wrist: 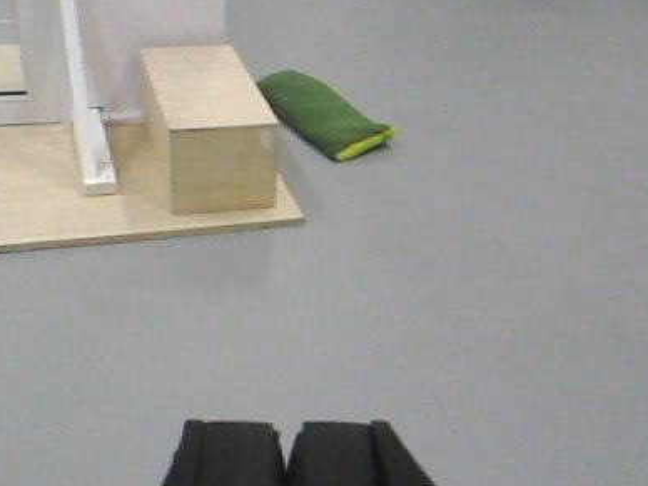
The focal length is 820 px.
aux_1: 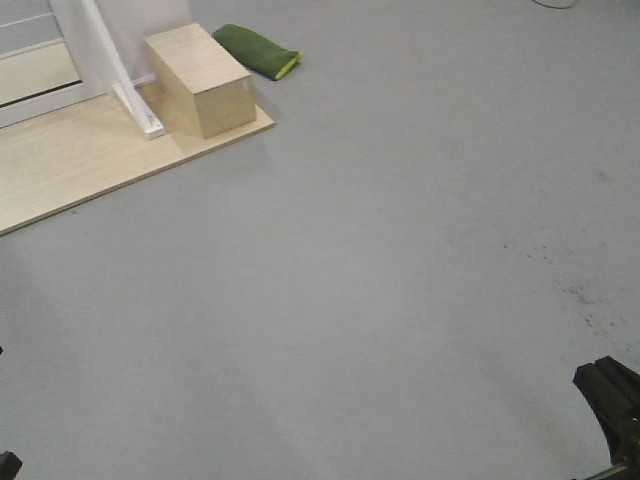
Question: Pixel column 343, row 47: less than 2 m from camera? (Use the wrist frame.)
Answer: no

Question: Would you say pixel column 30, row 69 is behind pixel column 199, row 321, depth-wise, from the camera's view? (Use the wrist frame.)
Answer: yes

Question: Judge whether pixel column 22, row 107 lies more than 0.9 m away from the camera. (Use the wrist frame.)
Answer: yes

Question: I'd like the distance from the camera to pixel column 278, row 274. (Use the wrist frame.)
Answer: roughly 1.69 m

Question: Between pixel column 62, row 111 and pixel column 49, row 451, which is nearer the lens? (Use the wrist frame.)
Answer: pixel column 49, row 451

